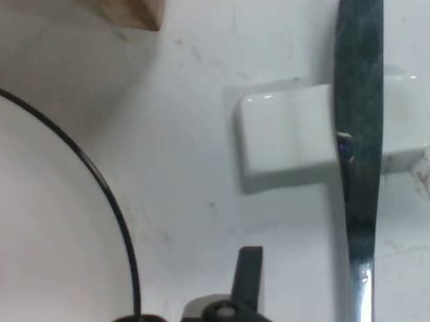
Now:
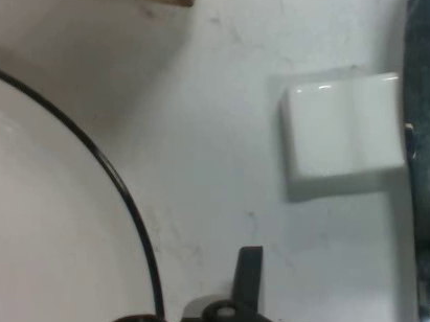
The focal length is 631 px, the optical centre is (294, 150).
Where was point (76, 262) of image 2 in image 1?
[64, 247]
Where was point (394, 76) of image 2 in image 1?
[328, 87]
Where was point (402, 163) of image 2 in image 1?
[335, 158]
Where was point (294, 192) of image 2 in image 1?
[248, 185]
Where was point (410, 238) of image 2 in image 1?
[344, 221]
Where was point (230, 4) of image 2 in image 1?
[191, 28]
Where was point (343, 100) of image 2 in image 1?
[286, 108]
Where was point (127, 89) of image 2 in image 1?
[104, 101]
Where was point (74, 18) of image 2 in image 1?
[57, 41]
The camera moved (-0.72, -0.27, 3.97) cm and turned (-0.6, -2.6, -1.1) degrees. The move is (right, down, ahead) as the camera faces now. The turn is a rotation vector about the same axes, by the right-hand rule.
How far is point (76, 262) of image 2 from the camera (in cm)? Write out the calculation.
Match in image 1: (64, 247)
Lens distortion: small
Without the rotation = (64, 247) rotated by (0.6, 2.6, 1.1) degrees = (95, 235)
Disparity in y = 235 - 262 = -27 px
Pixels from centre = 235 - 150 = 85 px
Depth = (focal length * move down - pixels from centre * move ahead) / disparity = (631 * (-0.27) - 85 * 3.97) / (-27) = (-170.37 - 337.45) / (-27) = -507.82 / (-27) = 18.8 cm
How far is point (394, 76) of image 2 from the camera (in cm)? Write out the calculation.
Match in image 1: (328, 87)
Lens distortion: small
Without the rotation = (328, 87) rotated by (0.6, 2.6, 1.1) degrees = (358, 81)
Disparity in x = 358 - 394 = -36 px
Pixels from centre = 358 - 294 = 64 px
Depth = (focal length * move right - pixels from centre * move ahead) / disparity = (631 * (-0.72) - 64 * 3.97) / (-36) = (-454.32 - 254.08) / (-36) = -708.4 / (-36) = 19.7 cm
